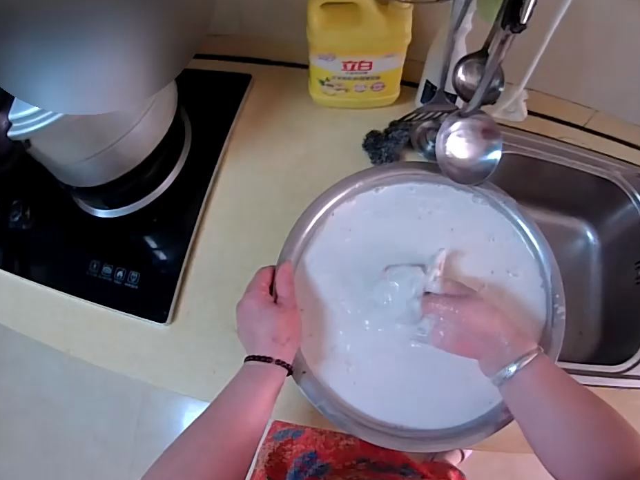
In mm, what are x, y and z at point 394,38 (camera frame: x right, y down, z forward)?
(98, -280, 540)

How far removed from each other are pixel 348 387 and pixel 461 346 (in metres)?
0.131

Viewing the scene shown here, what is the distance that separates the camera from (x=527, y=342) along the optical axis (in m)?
0.382

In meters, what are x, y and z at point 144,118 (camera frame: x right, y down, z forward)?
(-0.223, -0.151, 0.491)

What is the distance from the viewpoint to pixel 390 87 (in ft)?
2.084

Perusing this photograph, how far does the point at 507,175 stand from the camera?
2.510 feet

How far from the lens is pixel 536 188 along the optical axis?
77.4cm

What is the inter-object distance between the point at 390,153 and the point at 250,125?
0.772 feet

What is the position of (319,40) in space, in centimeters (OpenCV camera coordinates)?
(-0.5, -27.5, 54.5)

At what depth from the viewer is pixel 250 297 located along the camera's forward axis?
44.3cm

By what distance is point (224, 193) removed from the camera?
64.4cm

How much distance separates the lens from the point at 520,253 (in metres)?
0.491

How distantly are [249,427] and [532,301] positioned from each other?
35.8cm

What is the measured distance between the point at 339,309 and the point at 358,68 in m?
0.341

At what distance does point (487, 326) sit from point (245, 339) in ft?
0.810

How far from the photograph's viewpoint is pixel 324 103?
66.6 centimetres

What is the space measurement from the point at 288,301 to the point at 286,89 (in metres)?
0.410

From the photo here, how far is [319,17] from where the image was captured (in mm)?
518
